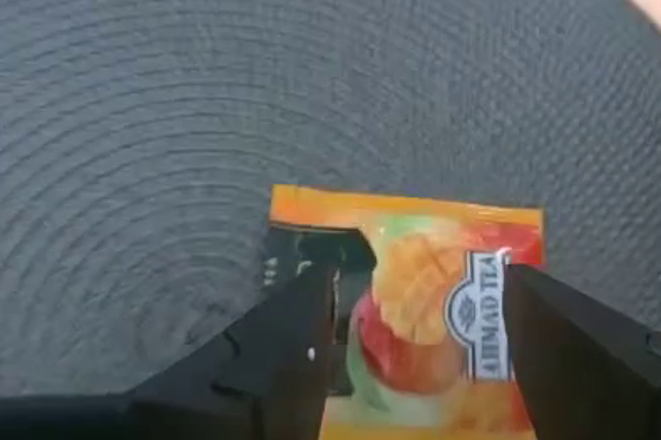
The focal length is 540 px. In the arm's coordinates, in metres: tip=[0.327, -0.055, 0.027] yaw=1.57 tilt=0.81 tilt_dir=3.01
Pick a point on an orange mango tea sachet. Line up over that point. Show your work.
Orange mango tea sachet: at (412, 310)
Where the gripper would land: (398, 320)
Gap right in the picture ≈ 0.004 m
Gap up in the picture ≈ 0.003 m
Picture right, in the arm's axes = (cos(yaw), sin(yaw)) = (cos(1.57), sin(1.57)) = (0.001, 1.000)
Picture up, in the arm's axes = (-sin(yaw), cos(yaw)) = (-1.000, 0.001)
Move = gap right × picture right + gap up × picture up = 0.004 × (0.001, 1.000) + 0.003 × (-1.000, 0.001) = (-0.003, 0.004) m
New position = tip + move = (0.327, -0.055) + (-0.003, 0.004) = (0.324, -0.051) m
Distance to move = √((-0.003)² + 0.004²) = 0.005 m
Lined up before moving (within 0.02 m)? 0.005 < 0.02, so yes
